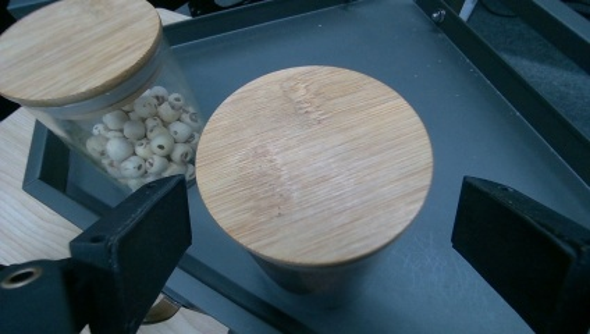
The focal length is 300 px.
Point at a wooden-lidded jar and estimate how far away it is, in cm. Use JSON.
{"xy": [91, 73], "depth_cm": 11.1}
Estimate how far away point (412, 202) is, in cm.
7.8
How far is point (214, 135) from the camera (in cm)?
9.3
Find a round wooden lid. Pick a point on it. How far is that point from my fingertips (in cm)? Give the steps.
Where the fingertips would meet: at (318, 185), depth ~ 11.2 cm
Round wooden lid: at (313, 159), depth ~ 8.7 cm
Forward = object depth - fingertip depth = 8.7 - 11.2 = -2.5 cm
Right of the fingertips ~ -0.3 cm
Down from the fingertips ~ -0.9 cm
Straight-line distance = sqrt(forward**2 + right**2 + down**2) = sqrt((-2.5)**2 + (-0.3)**2 + (-0.9)**2) = 2.7 cm
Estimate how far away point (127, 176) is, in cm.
15.2
